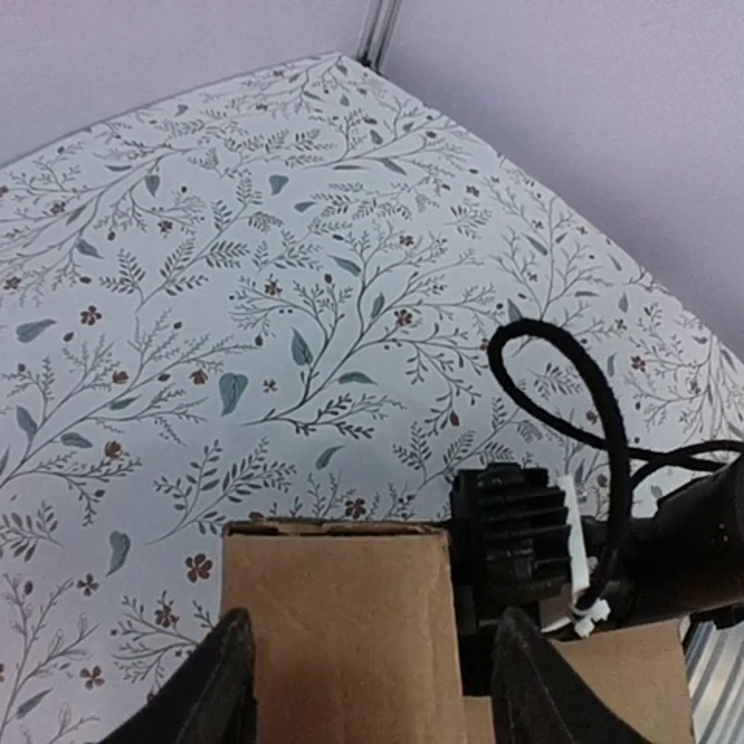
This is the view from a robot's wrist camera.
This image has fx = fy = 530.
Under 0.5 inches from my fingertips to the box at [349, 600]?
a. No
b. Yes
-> a. No
